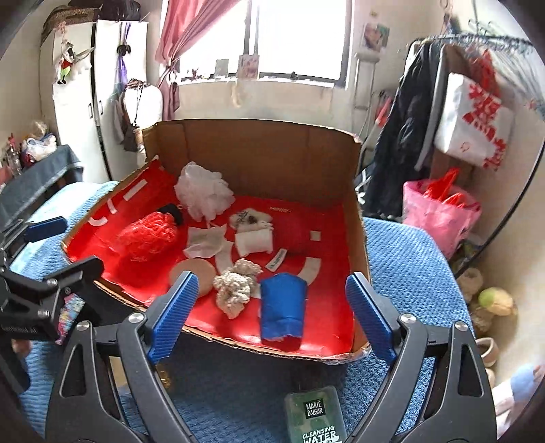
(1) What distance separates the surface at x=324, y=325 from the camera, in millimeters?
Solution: 189
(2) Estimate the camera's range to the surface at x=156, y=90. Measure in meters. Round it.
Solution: 1.47
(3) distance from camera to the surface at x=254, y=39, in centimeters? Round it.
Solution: 129
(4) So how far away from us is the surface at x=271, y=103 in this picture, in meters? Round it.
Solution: 1.51
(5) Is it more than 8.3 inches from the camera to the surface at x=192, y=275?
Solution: no
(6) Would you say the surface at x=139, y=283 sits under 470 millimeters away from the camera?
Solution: yes
